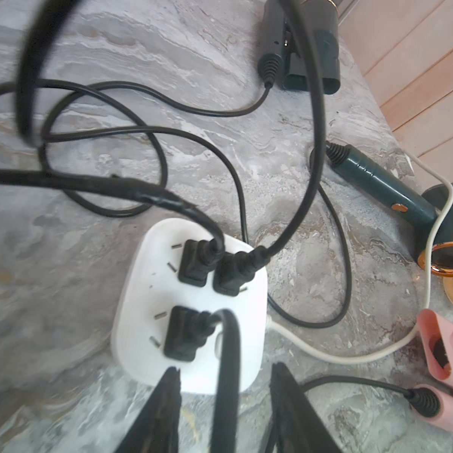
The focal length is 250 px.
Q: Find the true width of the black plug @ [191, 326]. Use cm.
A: about 2.1 cm
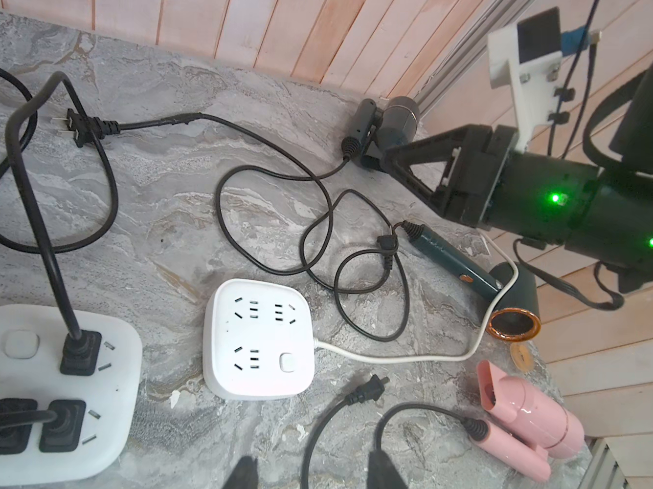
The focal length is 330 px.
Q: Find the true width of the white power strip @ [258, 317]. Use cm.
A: about 9.9 cm
